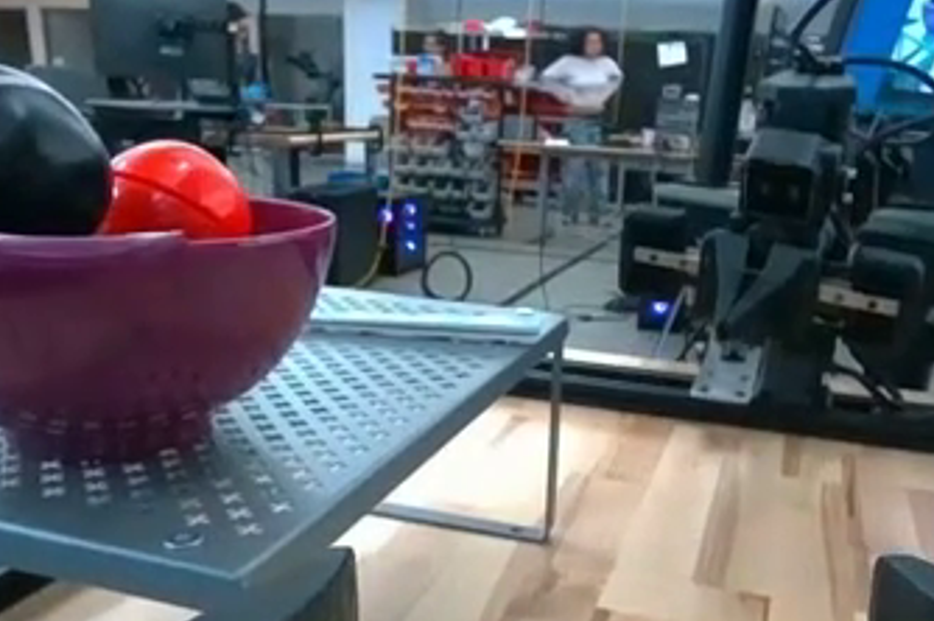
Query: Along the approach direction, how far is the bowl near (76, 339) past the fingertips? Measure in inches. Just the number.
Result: 5.4
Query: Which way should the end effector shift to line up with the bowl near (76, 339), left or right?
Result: left
